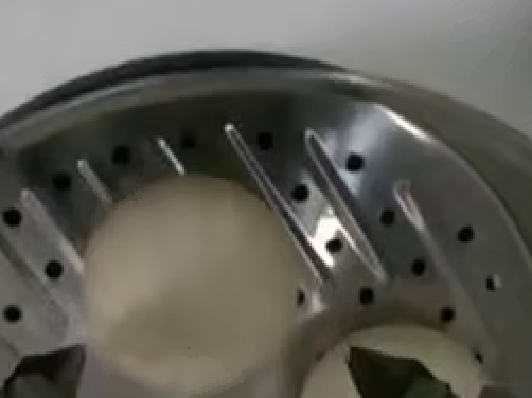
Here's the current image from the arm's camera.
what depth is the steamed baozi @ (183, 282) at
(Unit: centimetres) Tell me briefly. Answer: 21.2 centimeters, roughly.
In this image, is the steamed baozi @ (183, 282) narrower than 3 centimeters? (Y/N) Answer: N
